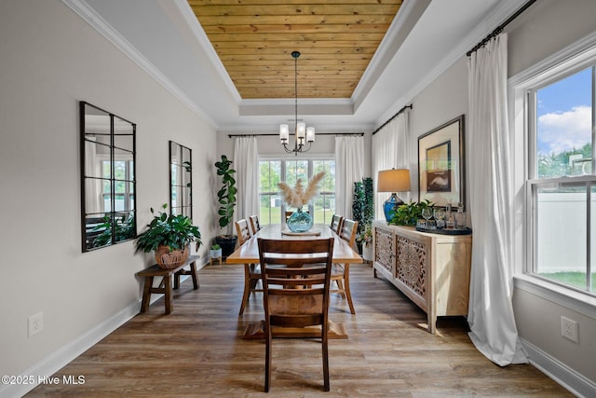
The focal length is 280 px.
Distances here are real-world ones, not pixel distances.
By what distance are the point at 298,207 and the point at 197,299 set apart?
1.60 meters

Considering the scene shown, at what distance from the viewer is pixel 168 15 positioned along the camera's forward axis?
7.23ft

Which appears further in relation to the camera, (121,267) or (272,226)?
(272,226)

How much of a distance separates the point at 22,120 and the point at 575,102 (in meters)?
3.39

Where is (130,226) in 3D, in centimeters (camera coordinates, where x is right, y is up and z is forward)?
(-166, -27, 280)

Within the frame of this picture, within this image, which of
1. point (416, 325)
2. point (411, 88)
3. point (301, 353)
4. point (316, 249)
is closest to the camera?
point (316, 249)

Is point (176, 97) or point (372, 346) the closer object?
point (372, 346)

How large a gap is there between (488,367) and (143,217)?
10.9 ft

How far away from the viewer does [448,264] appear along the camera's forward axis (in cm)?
242

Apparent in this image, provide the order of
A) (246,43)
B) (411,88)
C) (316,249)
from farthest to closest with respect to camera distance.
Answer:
(411,88), (246,43), (316,249)

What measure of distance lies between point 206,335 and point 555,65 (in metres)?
3.19

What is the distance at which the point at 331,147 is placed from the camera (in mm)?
5684

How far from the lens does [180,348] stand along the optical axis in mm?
2213

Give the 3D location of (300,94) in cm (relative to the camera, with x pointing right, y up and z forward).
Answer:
(4, 172, 466)

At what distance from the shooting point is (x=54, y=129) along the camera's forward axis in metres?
1.91

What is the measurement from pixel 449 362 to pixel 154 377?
203cm

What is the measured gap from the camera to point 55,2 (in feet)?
6.25

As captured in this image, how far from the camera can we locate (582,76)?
5.61 feet

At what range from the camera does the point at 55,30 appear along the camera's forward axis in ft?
6.30

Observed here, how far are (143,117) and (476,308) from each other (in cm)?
364

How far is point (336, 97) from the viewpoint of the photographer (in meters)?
4.82

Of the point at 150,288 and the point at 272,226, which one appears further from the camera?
the point at 272,226

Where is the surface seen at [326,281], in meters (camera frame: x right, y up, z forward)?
(0.17, -0.49, 1.67)
